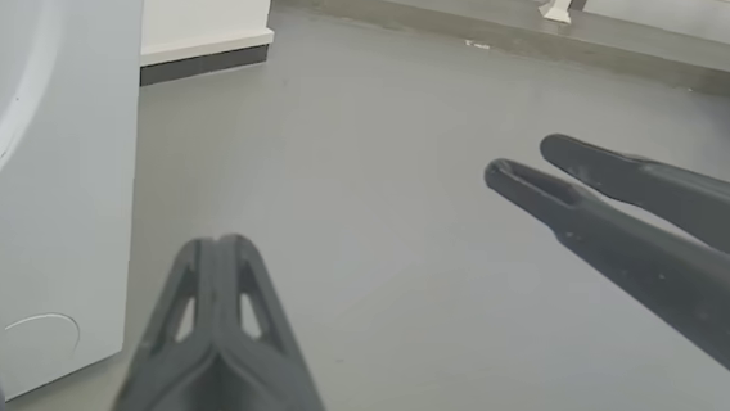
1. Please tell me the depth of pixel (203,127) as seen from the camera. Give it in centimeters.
Somewhere near 111.7cm.
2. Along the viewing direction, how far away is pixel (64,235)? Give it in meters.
It's about 0.523m away.
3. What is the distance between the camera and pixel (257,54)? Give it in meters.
It's 1.389m away.
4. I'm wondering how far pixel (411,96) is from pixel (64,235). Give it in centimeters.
Roughly 98.1cm in a straight line.
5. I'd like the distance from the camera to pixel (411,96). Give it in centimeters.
Close to 139.8cm.
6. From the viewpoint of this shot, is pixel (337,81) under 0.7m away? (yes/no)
No
